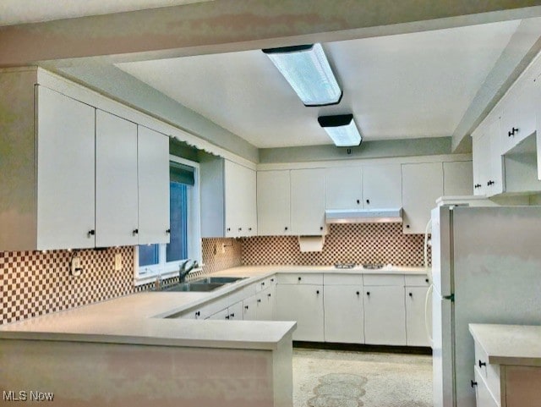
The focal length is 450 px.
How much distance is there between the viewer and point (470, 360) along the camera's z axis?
2.66 metres

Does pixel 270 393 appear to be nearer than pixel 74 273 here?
Yes

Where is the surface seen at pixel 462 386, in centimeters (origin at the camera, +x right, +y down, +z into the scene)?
(114, 108, 268)

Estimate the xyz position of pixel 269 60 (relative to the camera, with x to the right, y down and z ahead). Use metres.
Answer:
(-0.01, -0.87, 2.73)

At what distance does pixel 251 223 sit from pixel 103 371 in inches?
135

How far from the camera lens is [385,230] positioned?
18.5 ft

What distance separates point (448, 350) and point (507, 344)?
0.67 metres

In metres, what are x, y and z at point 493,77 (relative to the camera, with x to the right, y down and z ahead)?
(1.43, -0.81, 2.89)

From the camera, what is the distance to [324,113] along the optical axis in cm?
402

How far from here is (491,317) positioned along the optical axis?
2613mm

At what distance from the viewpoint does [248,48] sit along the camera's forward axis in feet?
6.54

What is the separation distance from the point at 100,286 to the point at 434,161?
390cm

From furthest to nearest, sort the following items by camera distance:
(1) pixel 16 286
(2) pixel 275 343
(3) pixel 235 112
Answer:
1. (3) pixel 235 112
2. (1) pixel 16 286
3. (2) pixel 275 343

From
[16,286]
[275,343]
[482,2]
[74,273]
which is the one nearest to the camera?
[482,2]

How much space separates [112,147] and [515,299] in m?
2.55

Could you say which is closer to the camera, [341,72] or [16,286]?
[16,286]

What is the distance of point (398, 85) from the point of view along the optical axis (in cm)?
323

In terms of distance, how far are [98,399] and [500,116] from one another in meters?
2.98

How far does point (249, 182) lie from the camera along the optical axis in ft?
18.2

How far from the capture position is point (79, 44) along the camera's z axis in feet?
6.93

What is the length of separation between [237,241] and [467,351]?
145 inches

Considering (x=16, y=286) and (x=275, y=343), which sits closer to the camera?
(x=275, y=343)

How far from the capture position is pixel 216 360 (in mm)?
2084
